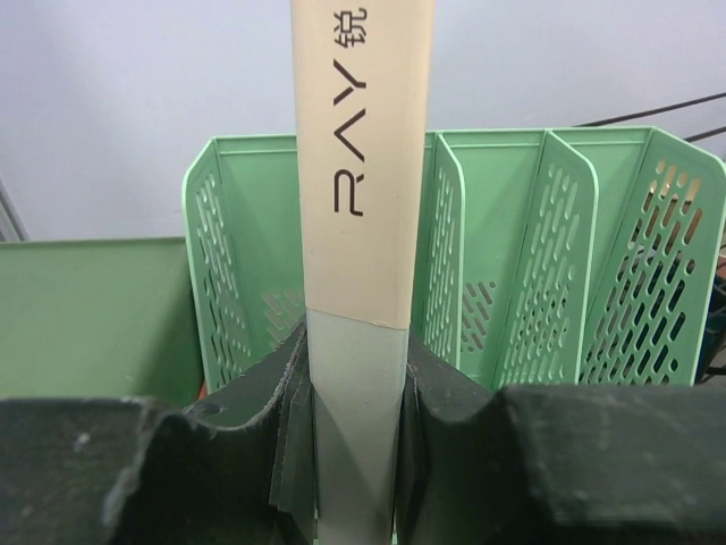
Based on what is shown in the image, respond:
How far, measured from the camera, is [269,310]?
37.5cm

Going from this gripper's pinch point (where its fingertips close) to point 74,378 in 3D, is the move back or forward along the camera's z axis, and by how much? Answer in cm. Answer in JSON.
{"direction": "forward", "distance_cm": 4.3}

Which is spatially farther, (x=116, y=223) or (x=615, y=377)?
(x=116, y=223)

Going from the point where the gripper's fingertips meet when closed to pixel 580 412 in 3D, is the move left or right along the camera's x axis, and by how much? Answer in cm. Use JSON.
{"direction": "right", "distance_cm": 2.0}

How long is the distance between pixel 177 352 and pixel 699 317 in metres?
0.32

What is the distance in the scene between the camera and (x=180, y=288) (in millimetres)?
244

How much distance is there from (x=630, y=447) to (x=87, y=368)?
220 mm

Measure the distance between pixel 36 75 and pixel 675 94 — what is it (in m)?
0.78

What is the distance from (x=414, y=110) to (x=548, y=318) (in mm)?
292

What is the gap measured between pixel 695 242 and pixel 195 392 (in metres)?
0.33

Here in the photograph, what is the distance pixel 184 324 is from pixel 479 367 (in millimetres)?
301

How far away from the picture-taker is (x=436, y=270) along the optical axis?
334 millimetres

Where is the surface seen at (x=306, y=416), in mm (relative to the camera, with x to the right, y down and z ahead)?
(-12, 31, 96)

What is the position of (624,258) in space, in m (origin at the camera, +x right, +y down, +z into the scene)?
(0.211, -0.013, 0.359)

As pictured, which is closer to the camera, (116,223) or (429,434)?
(429,434)

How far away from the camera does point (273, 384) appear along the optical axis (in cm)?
8.8

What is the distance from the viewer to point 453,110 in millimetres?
562

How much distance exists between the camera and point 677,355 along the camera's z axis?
30.8cm

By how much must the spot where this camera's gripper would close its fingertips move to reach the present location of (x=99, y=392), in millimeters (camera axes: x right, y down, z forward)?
(-107, 31, 35)

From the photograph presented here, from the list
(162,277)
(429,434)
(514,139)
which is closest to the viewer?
(429,434)

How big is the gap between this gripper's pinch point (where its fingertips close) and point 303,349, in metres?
0.04

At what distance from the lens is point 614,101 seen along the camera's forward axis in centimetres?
58.2

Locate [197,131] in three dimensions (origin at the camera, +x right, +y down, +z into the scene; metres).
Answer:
(-0.201, -0.174, 0.536)

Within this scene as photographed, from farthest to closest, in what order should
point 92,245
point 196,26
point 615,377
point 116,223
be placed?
point 116,223
point 196,26
point 615,377
point 92,245

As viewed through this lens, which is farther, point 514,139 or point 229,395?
point 514,139

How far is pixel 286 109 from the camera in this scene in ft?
1.75

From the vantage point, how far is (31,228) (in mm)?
577
